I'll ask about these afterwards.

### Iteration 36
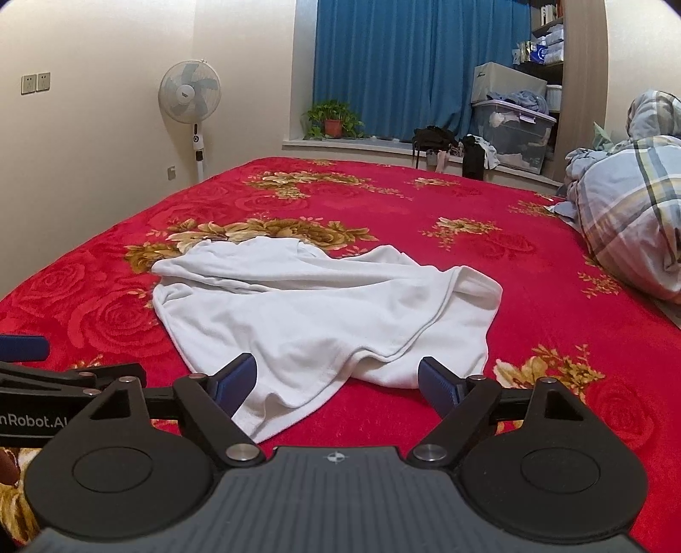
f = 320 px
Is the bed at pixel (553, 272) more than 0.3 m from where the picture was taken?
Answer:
Yes

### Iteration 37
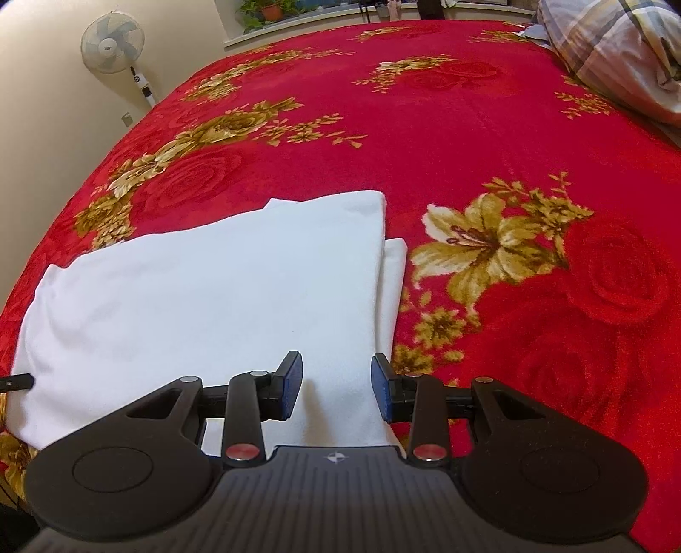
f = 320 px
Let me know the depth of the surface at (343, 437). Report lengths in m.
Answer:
0.144
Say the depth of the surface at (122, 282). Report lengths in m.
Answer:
0.267
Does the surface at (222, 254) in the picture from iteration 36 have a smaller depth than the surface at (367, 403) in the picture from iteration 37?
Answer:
No
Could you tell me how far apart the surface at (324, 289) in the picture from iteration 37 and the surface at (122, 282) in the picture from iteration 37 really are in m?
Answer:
0.217
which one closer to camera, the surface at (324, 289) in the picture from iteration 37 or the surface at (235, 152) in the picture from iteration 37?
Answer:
surface at (324, 289) in the picture from iteration 37
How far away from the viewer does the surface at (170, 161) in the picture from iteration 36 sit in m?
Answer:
1.897
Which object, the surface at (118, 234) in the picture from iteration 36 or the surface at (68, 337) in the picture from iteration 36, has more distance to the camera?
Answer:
surface at (118, 234) in the picture from iteration 36
